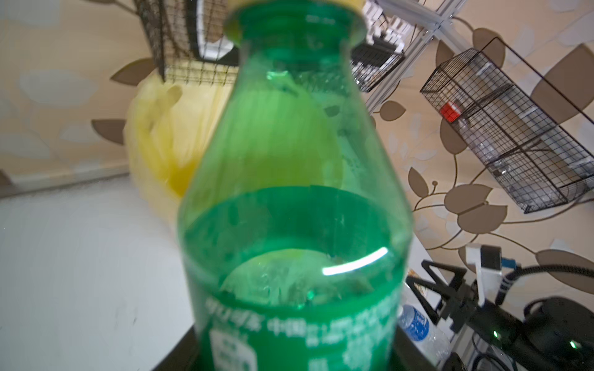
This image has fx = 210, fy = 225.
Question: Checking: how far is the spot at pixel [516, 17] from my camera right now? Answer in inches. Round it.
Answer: About 19 inches.

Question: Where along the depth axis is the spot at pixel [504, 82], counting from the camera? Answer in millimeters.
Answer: Roughly 498 millimeters.

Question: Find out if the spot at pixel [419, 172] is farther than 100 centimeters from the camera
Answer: nope

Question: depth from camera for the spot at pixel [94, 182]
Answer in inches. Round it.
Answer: About 17 inches from the camera.

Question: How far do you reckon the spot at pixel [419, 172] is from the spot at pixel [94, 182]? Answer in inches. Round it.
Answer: approx 36 inches

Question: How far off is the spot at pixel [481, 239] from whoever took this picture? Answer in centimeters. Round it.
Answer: About 63 centimeters.

